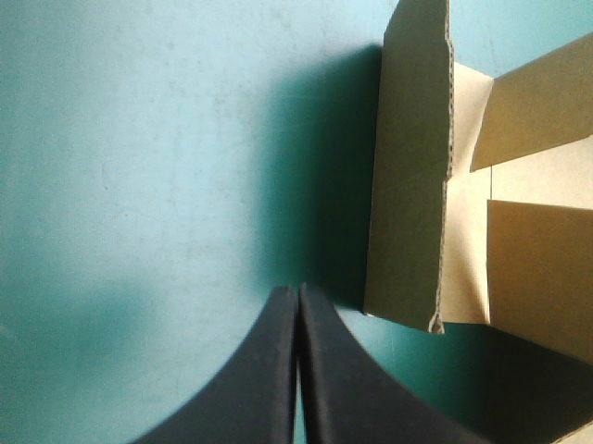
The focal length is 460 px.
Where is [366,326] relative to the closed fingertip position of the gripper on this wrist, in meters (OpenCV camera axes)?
(0.043, 0.046, 0.157)

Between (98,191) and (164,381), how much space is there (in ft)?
0.314

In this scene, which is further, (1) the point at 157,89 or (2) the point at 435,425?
(1) the point at 157,89

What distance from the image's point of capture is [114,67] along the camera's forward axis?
0.232 m

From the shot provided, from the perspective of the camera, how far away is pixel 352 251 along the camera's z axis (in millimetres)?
281

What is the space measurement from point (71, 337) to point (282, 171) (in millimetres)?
135

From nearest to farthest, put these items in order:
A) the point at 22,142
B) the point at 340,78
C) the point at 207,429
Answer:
the point at 207,429 < the point at 22,142 < the point at 340,78

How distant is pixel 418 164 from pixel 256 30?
0.413 ft

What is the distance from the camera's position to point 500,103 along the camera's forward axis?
33.3 cm

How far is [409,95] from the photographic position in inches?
10.26

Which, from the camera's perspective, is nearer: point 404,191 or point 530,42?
point 404,191

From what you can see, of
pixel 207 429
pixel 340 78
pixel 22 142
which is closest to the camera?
pixel 207 429

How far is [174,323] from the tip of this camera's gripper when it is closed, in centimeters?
12.5

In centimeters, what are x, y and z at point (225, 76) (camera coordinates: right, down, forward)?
(-3.8, -7.0, 26.0)

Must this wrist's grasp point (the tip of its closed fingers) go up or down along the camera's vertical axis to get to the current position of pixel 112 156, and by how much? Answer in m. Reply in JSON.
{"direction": "up", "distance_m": 0.052}

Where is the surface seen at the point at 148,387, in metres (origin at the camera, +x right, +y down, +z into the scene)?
(-0.067, 0.088, 0.216)

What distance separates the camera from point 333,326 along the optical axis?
9.3 centimetres

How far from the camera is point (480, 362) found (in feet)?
1.035

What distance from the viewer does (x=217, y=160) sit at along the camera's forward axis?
250 millimetres

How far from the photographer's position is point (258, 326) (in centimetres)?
9.4

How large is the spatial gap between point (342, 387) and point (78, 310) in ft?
0.563

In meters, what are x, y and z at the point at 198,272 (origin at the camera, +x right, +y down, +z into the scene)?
(-0.048, 0.038, 0.236)

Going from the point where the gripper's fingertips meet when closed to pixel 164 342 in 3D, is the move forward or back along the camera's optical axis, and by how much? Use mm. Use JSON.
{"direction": "forward", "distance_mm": 102}

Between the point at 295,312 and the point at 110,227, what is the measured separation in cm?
14.8

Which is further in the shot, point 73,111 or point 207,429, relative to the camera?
point 73,111

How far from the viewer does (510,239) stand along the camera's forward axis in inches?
12.14

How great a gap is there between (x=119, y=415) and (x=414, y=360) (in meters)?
0.175
